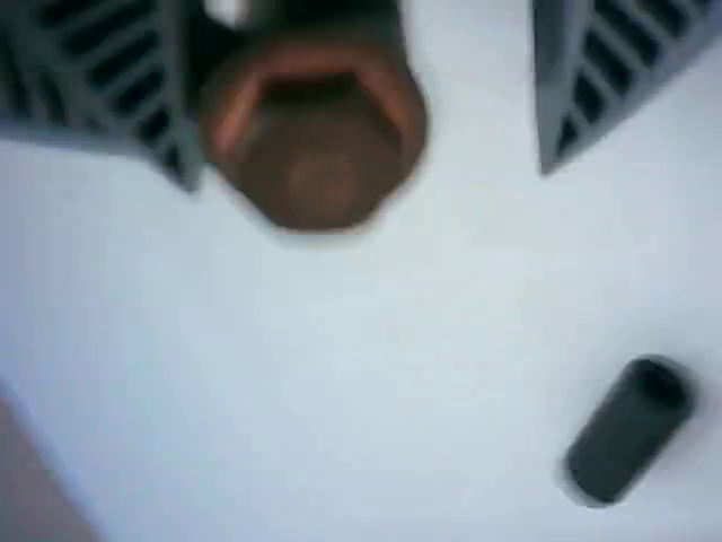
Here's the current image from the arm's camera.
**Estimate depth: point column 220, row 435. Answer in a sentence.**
Point column 220, row 435 sits about 184 mm away.

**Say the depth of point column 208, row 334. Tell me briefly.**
About 204 mm.

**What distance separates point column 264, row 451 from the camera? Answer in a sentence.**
I'd estimate 186 mm.

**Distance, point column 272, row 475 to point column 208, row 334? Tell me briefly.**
Around 60 mm, point to point.

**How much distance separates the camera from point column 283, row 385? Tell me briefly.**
Roughly 202 mm from the viewpoint.

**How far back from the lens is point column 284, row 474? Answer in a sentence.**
That's 183 mm.

